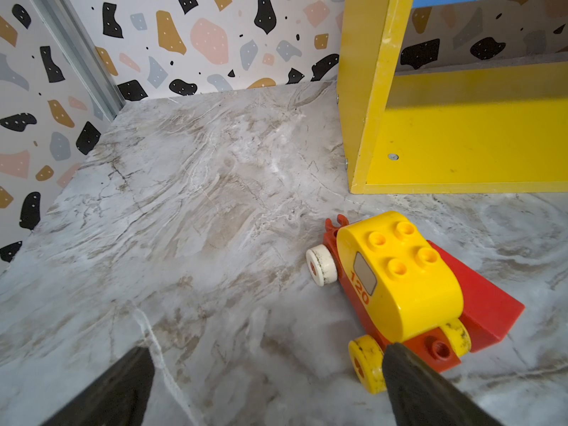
Report the depth difference of the point at (244, 207) with respect to the point at (187, 305). Use a full sentence.
=> In this image, the point at (244, 207) is behind the point at (187, 305) by roughly 2.3 inches.
Please determine how far apart the point at (191, 299) and the point at (283, 403) are. Use a full sentence.
=> Between the point at (191, 299) and the point at (283, 403), the distance is 3.7 inches.
Which lies at a shorter distance from the camera: the point at (391, 76) or the point at (283, 403)? Use a full sentence.
=> Between the point at (391, 76) and the point at (283, 403), the one closer to the camera is the point at (283, 403).
